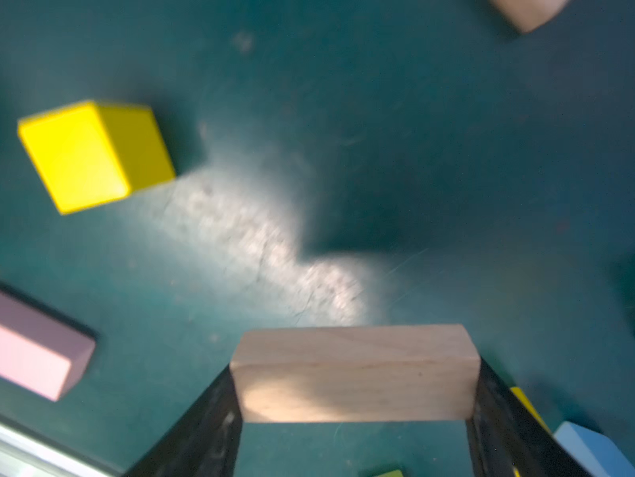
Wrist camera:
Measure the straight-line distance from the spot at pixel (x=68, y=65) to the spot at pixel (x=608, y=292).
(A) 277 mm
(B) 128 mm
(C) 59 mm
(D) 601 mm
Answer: A
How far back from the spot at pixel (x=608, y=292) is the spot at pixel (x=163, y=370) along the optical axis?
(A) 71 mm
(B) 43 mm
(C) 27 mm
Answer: B
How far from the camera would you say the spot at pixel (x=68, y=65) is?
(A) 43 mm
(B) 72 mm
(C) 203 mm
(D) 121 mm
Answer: D
